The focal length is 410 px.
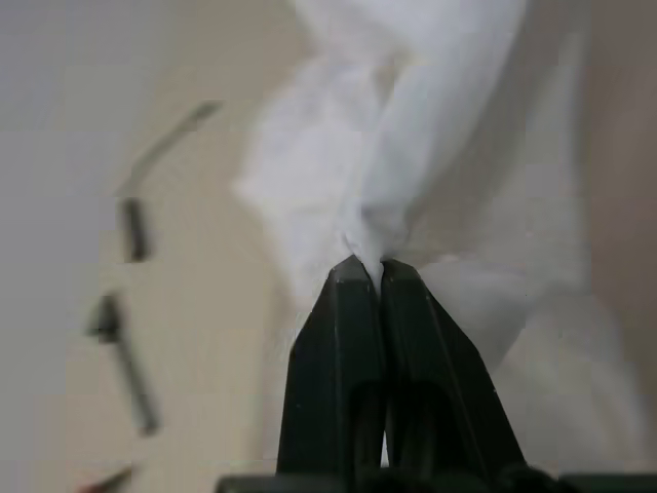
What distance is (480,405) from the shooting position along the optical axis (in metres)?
0.06

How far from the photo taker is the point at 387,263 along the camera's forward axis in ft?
0.28

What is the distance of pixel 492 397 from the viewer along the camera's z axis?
62 mm

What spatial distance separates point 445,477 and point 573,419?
0.486 ft

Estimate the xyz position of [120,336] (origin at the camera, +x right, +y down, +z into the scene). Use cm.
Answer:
(-19.7, 8.3, 38.9)

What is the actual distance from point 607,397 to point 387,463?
0.15 metres

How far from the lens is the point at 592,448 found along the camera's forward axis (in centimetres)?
16.5

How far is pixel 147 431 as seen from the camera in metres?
0.33

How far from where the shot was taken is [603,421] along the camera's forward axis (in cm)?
16.4

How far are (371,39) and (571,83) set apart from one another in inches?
3.52

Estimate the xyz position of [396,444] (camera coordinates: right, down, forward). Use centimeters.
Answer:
(1.2, 3.2, 6.6)

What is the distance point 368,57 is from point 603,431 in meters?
0.19

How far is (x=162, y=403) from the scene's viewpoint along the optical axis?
13.12 inches

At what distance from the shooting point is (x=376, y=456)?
2.49 inches

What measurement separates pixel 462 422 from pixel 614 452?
0.496 ft

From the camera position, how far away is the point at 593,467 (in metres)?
0.16

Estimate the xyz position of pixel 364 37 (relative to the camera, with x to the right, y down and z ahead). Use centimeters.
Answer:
(1.8, -9.9, 18.7)
